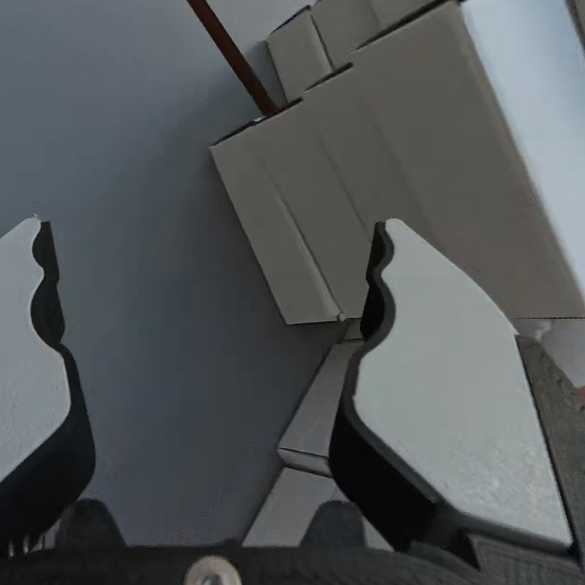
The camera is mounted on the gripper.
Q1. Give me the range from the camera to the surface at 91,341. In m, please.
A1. 0.284 metres

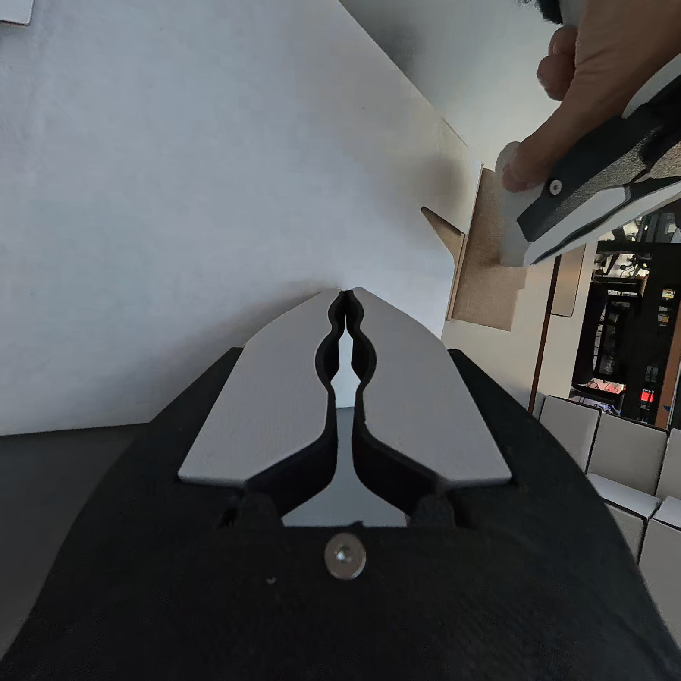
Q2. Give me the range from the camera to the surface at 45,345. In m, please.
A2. 0.087 metres

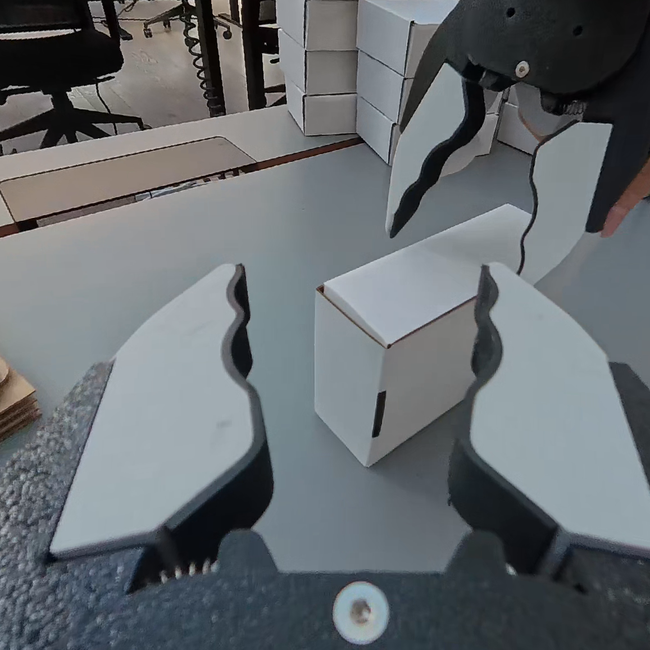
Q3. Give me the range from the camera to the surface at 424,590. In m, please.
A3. 0.052 metres

